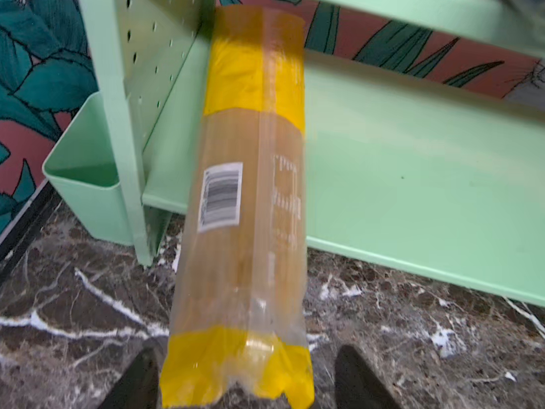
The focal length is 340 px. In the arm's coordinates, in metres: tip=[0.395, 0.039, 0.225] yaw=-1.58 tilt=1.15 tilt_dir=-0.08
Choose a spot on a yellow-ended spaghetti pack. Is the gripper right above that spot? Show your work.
Yellow-ended spaghetti pack: pixel (244, 193)
Where the gripper would land: (218, 400)
Gap right in the image: about 0.009 m
Gap up in the image: about 0.090 m
Image right, in the arm's axes = (cos(yaw), sin(yaw)) = (cos(-1.58), sin(-1.58)) = (-0.009, -1.000)
Image up, in the arm's axes = (-sin(yaw), cos(yaw)) = (1.000, -0.009)
Move = gap right * image right + gap up * image up = 0.009 * (-0.009, -1.000) + 0.090 * (1.000, -0.009) = (0.090, -0.010) m
New position = tip + move = (0.395, 0.039) + (0.090, -0.010) = (0.485, 0.029) m
Distance to move = sqrt(0.090^2 + (-0.010)^2) = 0.091 m
Lined up (within 0.02 m)? 0.091 >= 0.02, so no
